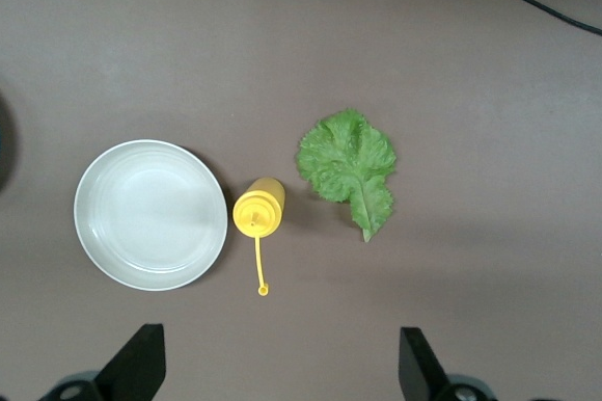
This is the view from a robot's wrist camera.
### Can you tell how far the yellow squeeze bottle is from the camera (centimeters)? A rough figure will do. Use a full sentence.
From the lens, the yellow squeeze bottle is about 38cm away.

### Hey, how wide's the lettuce leaf (centimeters)? A rough figure will do. Use a full sentence.
The estimated width of the lettuce leaf is 14cm.

### The lettuce leaf — depth (centimeters)? A rough figure will do. Use a full sentence.
From where the picture was taken, the lettuce leaf is about 51cm away.

